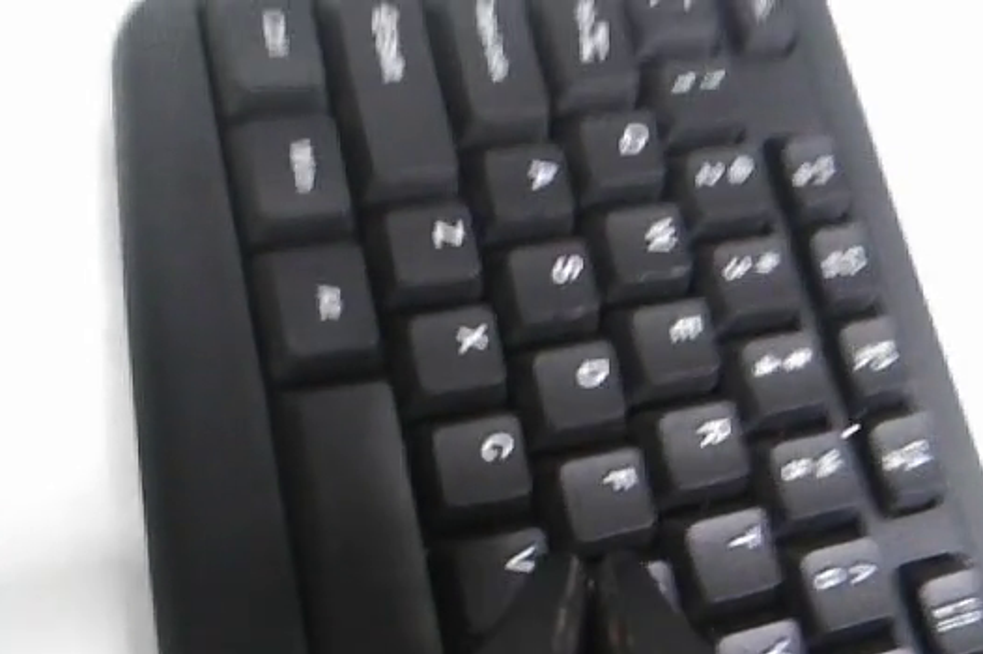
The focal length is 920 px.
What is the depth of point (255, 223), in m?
0.15
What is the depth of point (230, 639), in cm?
13.8
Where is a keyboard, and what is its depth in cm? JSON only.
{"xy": [501, 281], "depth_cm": 15.8}
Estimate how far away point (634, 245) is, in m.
0.17
